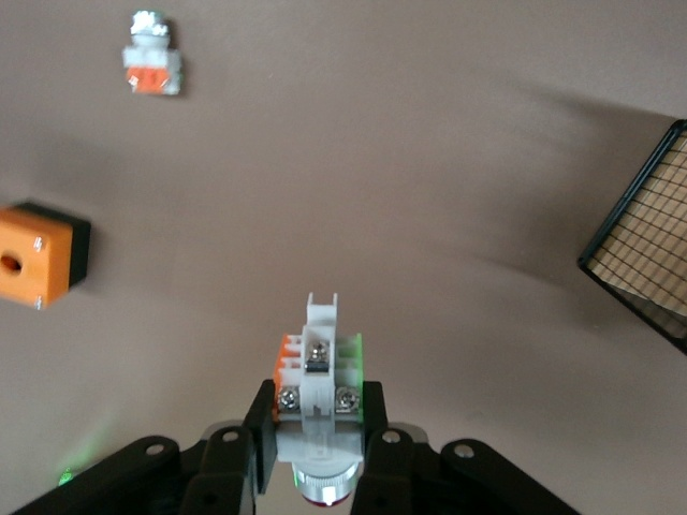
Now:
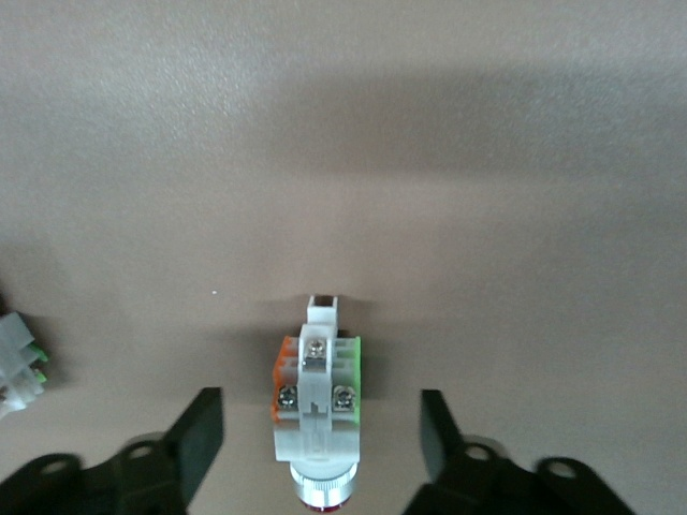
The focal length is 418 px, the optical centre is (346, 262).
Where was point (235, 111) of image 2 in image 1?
[308, 0]
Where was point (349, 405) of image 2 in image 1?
moved
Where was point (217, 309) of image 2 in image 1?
[268, 83]
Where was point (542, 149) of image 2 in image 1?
[416, 61]
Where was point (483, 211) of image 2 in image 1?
[388, 78]
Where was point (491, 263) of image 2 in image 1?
[385, 103]
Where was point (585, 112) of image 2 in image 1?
[434, 51]
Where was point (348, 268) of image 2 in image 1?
[328, 84]
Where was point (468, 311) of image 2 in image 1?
[370, 122]
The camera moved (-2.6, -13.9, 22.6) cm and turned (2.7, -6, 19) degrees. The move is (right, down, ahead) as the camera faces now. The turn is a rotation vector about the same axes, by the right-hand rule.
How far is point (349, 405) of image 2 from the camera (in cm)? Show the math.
Match in image 1: it moved, so can't triangulate
Estimated depth ≈ 13.8 cm
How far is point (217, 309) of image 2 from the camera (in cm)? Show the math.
Match in image 1: (268, 83)
Lens distortion: small
With the camera's turn undone = (268, 83) rotated by (-2.7, 6, -19) degrees = (264, 135)
Shift in y = 135 - 309 = -174 px
Pixels from centre = 135 - 262 = -127 px
Depth = (focal length × move down - pixels from centre × move ahead) / shift = (418 × (-13.9) - (-127) × 22.6) / (-174) = (-5810.2 - (-2870.2)) / (-174) = -2940 / (-174) = 16.9 cm
